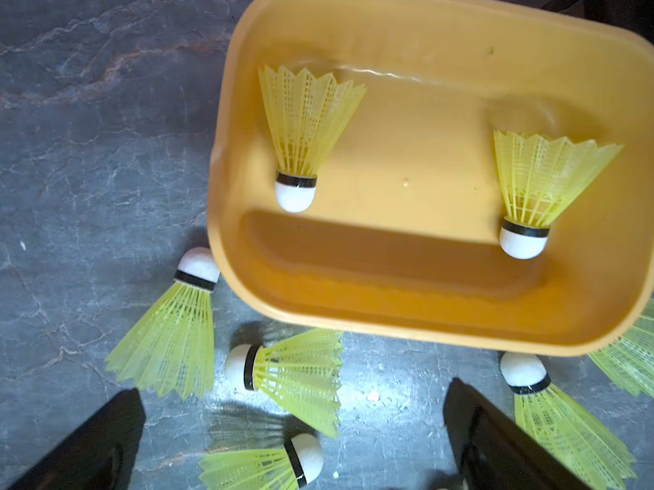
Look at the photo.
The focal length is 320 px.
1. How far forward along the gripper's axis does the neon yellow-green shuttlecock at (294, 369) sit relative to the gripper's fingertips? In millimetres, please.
69 millimetres
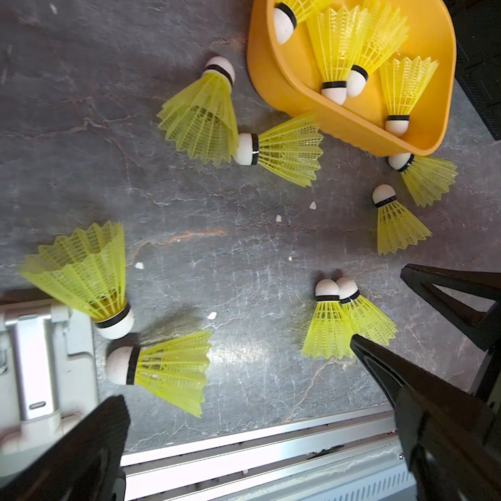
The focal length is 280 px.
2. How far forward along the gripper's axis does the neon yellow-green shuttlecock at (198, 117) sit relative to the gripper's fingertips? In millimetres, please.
211 millimetres
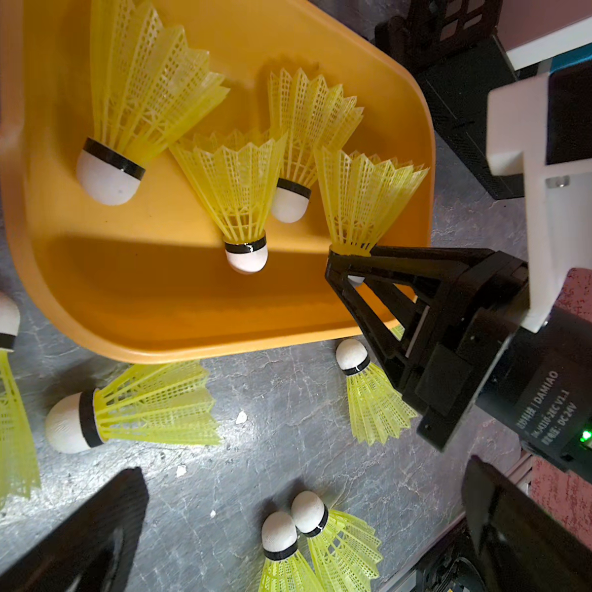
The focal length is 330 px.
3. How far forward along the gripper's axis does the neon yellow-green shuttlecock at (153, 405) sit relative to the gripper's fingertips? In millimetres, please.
59 millimetres
